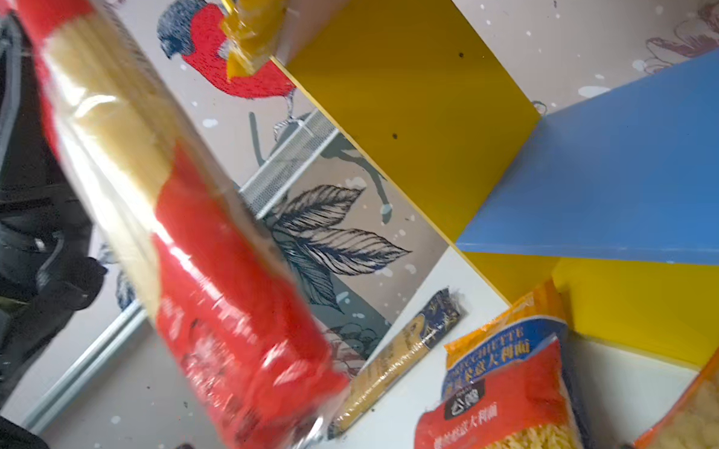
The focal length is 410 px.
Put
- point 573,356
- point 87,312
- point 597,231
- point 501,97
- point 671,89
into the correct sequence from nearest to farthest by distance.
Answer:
point 597,231
point 671,89
point 573,356
point 501,97
point 87,312

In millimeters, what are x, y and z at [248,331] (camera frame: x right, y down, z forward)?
(-35, 33, 138)

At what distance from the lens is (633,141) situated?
0.315m

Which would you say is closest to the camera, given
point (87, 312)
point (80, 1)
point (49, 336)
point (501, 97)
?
point (80, 1)

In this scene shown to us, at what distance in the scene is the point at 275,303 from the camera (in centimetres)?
14.0

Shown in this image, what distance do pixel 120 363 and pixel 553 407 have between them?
0.711 m

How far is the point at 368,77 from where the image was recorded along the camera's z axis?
43.7 centimetres

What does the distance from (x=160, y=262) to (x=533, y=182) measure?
359 mm

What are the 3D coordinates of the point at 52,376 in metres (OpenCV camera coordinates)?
(-0.490, 0.232, 0.719)

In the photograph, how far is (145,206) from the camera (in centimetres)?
15.8

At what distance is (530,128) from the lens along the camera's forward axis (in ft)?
1.621

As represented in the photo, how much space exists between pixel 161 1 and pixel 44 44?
0.681 m

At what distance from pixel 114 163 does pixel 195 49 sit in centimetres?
70.1

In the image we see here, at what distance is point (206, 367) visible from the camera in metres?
0.153

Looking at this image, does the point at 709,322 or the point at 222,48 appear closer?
the point at 709,322

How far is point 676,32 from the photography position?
1.635 ft

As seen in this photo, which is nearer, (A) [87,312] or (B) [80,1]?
(B) [80,1]

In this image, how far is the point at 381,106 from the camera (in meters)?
0.441

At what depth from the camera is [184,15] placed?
0.773 meters

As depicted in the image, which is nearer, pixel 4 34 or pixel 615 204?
pixel 4 34

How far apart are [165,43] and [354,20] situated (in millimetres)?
480

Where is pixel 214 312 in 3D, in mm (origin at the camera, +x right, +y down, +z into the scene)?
(-48, 28, 145)

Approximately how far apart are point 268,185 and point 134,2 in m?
0.372
